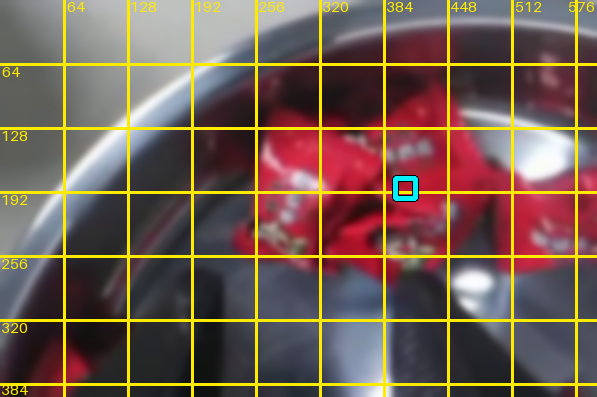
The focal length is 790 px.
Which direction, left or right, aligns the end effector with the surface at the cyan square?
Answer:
right
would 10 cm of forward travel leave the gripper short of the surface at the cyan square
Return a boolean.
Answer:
false
